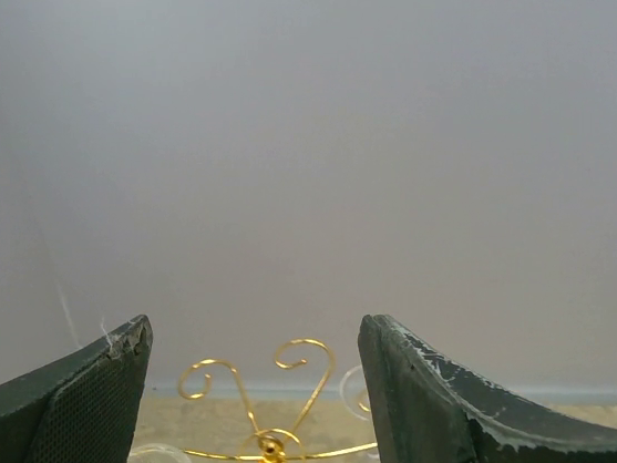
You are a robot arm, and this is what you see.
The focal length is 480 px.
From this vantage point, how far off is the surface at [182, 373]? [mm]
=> About 843mm.
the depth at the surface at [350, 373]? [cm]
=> 82.9cm from the camera.
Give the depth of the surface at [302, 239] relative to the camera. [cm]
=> 69.4cm, roughly.
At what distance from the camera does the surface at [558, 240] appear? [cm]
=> Around 69.5cm.
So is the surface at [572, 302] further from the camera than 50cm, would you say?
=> Yes.
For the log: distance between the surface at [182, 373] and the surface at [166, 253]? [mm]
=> About 262mm.
